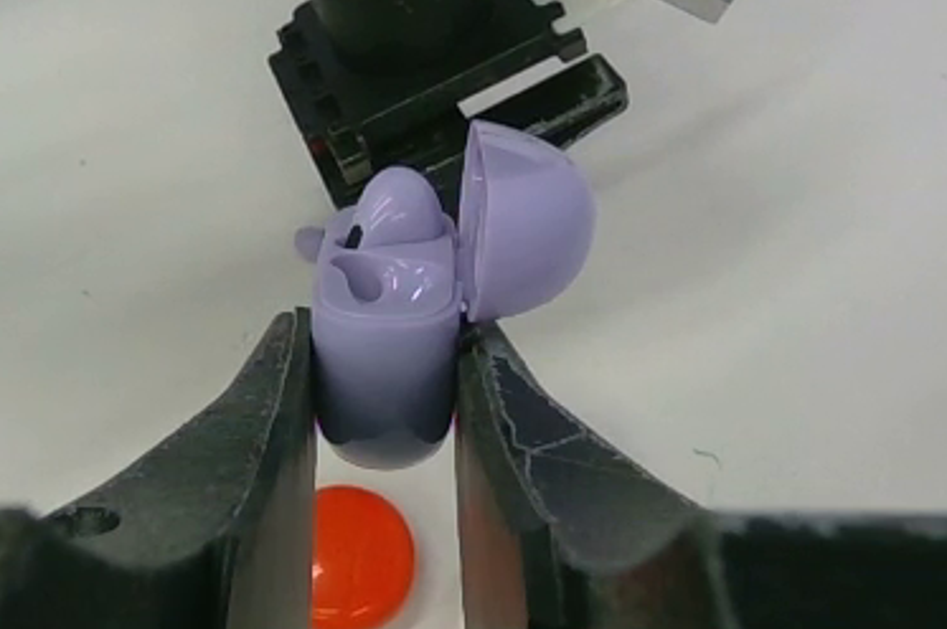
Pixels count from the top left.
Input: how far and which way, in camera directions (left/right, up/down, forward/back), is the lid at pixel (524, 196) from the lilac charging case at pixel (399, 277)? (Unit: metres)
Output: 0.016 m right, 0.011 m up, 0.008 m back
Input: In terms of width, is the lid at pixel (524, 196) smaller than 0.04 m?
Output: yes
